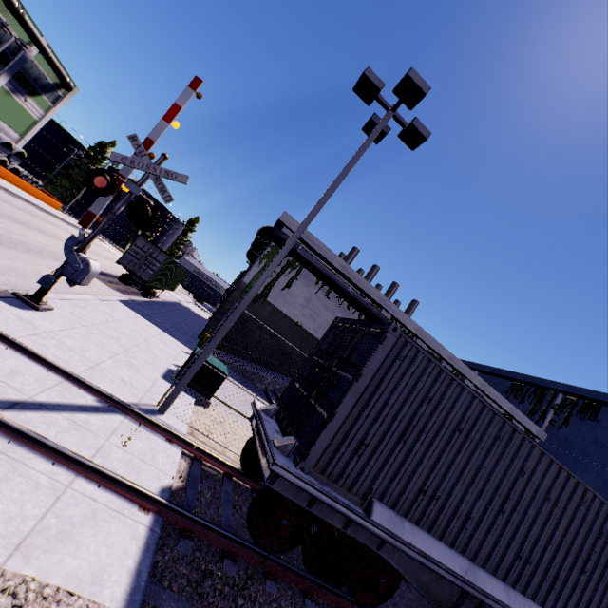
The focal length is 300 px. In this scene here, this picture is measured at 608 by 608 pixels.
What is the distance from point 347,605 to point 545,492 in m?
4.19

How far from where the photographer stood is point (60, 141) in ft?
193

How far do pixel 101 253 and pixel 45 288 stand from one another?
2798cm

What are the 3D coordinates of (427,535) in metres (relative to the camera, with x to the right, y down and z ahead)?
(2.04, 3.81, 5.01)

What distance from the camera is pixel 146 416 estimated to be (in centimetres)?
598

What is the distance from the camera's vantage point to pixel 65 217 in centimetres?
3869

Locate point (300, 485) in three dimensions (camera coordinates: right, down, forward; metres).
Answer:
(-0.05, 2.57, 4.29)

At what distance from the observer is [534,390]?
31.7 m

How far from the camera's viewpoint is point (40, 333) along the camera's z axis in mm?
6508

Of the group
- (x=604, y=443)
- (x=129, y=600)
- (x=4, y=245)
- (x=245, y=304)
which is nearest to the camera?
(x=129, y=600)

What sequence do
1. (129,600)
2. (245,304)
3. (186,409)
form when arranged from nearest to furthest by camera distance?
(129,600), (245,304), (186,409)

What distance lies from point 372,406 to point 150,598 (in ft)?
11.4

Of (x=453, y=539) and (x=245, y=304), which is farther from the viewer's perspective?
(x=245, y=304)

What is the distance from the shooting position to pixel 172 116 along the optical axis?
27.9 ft

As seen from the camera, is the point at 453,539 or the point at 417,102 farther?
the point at 417,102

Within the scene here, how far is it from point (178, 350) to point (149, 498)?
398 inches

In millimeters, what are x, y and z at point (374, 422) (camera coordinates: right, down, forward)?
(1126, 1881, 4836)

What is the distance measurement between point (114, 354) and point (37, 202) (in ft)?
115

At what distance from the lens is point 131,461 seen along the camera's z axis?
4.73 metres

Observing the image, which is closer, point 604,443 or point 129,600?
point 129,600

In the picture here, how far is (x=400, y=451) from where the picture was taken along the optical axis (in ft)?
16.3

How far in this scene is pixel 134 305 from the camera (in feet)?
53.2

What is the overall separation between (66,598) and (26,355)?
14.4 feet
